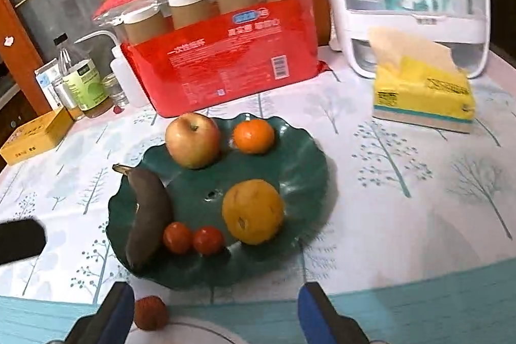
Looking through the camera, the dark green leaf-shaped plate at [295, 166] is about 320mm away.
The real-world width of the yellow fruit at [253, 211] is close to 52mm.
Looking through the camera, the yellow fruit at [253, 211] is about 251mm away.
